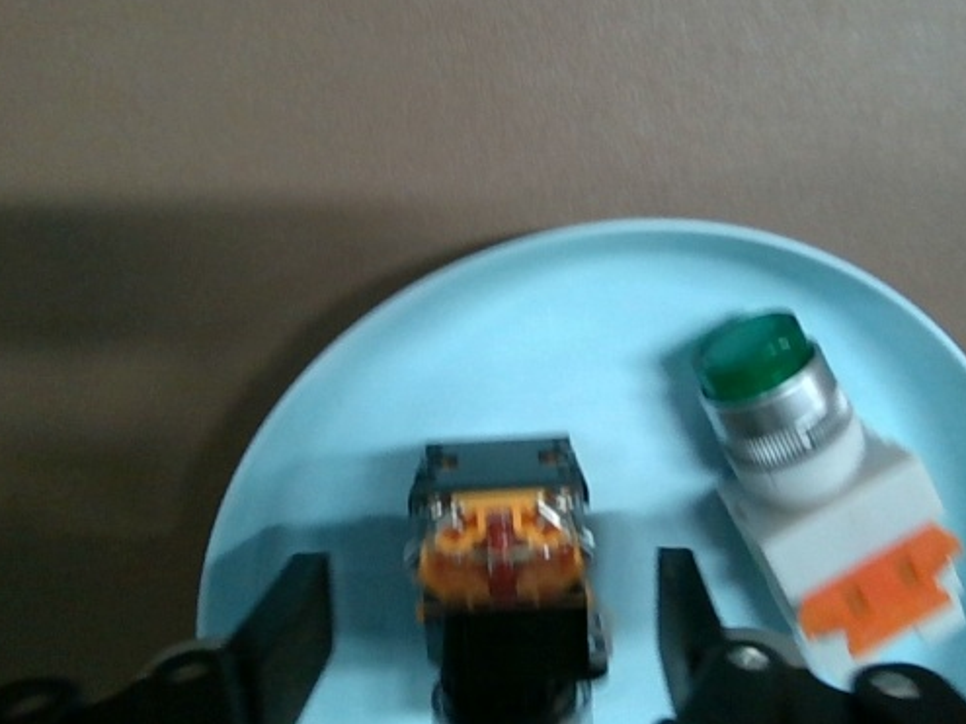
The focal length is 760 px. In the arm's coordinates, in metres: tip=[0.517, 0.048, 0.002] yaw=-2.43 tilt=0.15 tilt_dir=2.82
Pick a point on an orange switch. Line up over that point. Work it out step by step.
Orange switch: at (506, 553)
Where the gripper would land: (496, 582)
Offset right in the picture ≈ 0.002 m
Offset up in the picture ≈ 0.019 m
Picture right, in the arm's axes = (cos(yaw), sin(yaw)) = (cos(-2.43), sin(-2.43)) = (-0.757, -0.653)
Picture up, in the arm's axes = (-sin(yaw), cos(yaw)) = (0.653, -0.757)
Move = offset right * picture right + offset up * picture up = 0.002 * (-0.757, -0.653) + 0.019 * (0.653, -0.757) = (0.011, -0.016) m
Goal = tip + move = (0.517, 0.048) + (0.011, -0.016) = (0.528, 0.032) m
Length of the move = sqrt(0.011^2 + (-0.016)^2) = 0.019 m
Lined up already (within 0.02 m)? 0.019 < 0.02, so yes
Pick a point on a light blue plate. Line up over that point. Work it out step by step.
Light blue plate: at (555, 328)
Where the gripper would land: (496, 582)
Offset right in the picture ≈ 0.014 m
Offset up in the picture ≈ 0.056 m
Picture right, in the arm's axes = (cos(yaw), sin(yaw)) = (cos(-2.43), sin(-2.43)) = (-0.757, -0.653)
Picture up, in the arm's axes = (-sin(yaw), cos(yaw)) = (0.653, -0.757)
Move = offset right * picture right + offset up * picture up = 0.014 * (-0.757, -0.653) + 0.056 * (0.653, -0.757) = (0.026, -0.052) m
Goal = tip + move = (0.517, 0.048) + (0.026, -0.052) = (0.543, -0.004) m
Length of the move = sqrt(0.026^2 + (-0.052)^2) = 0.058 m
Lined up already (within 0.02 m)? 0.058 >= 0.02, so no
